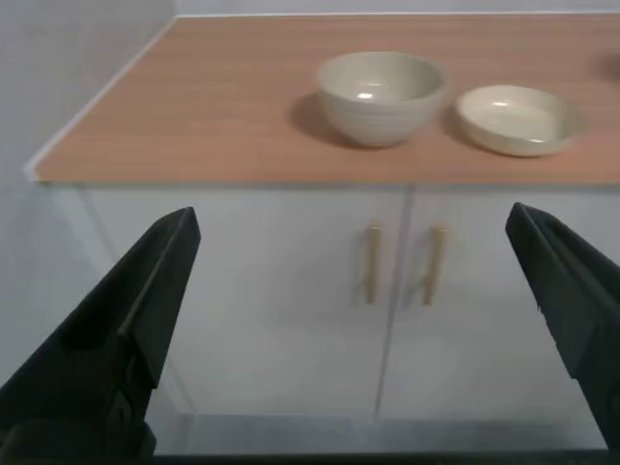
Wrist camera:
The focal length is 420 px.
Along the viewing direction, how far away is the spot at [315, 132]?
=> 18.8in.
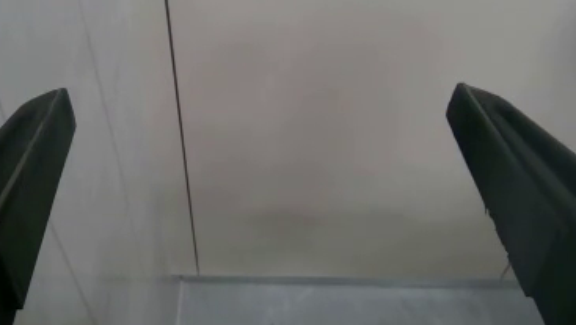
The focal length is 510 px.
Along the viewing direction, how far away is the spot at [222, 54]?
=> 16.4in.
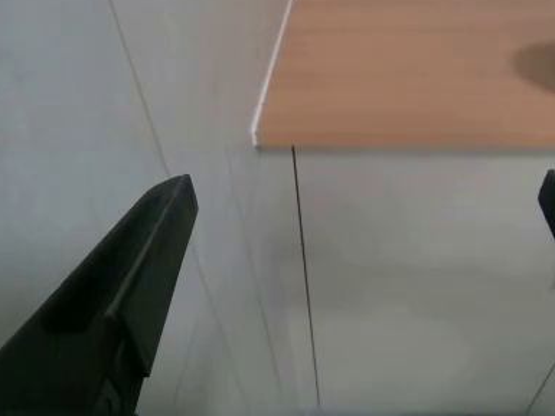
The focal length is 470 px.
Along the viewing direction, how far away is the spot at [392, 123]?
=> 16.1in.
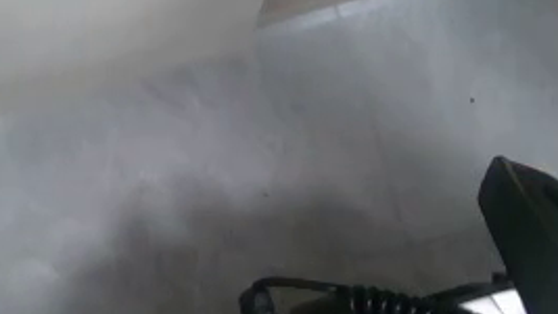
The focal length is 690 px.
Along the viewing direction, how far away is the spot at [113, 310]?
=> 25.9in.
